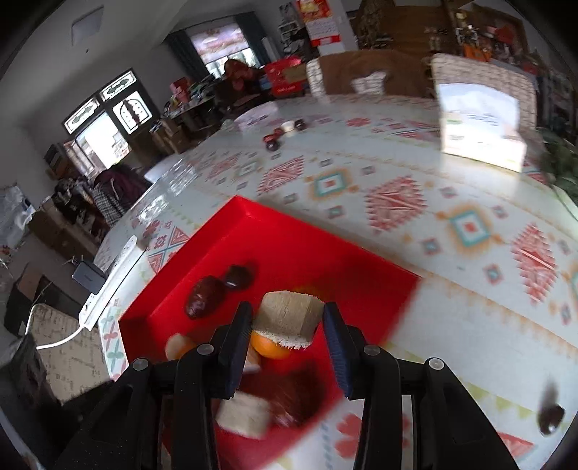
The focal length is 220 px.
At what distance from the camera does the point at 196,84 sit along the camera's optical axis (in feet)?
9.498

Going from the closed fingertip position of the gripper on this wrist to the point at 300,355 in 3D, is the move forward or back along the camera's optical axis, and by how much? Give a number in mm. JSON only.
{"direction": "forward", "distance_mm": 31}

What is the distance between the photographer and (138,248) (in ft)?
1.134

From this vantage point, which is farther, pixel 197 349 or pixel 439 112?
pixel 439 112

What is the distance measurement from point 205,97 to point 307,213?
3.691 m

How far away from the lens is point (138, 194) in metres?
1.003

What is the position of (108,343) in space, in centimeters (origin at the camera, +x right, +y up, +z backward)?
(-28.7, -15.1, -24.9)

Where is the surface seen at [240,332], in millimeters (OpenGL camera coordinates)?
(-20, -36, -90)

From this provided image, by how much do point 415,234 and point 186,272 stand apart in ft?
0.880

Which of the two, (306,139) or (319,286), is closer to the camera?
(319,286)

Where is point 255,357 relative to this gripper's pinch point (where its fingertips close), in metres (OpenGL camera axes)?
(-0.024, -0.045, -0.023)

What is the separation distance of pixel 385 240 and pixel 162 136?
4720mm

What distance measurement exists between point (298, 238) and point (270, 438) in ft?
0.621

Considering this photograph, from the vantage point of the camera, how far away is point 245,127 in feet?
1.968

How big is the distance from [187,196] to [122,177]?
2.865 feet

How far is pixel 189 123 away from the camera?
339.3cm

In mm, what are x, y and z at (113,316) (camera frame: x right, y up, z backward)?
(-296, -116, -283)

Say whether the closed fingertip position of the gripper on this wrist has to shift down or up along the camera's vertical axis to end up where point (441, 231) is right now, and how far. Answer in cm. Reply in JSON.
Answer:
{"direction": "up", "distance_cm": 5.4}

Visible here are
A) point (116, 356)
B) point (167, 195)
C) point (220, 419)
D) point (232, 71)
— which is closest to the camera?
point (220, 419)

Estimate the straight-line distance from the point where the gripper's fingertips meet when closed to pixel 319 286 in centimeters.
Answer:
7.0

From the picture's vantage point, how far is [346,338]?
8.2cm

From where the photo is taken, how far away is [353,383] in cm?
6.5

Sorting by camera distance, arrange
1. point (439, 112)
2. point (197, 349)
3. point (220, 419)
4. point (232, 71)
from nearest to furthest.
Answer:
point (197, 349)
point (220, 419)
point (439, 112)
point (232, 71)

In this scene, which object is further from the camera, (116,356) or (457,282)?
(116,356)

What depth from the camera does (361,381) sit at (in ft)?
0.213

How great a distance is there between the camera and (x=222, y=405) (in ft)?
0.409

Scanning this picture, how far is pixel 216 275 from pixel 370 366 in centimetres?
21.1
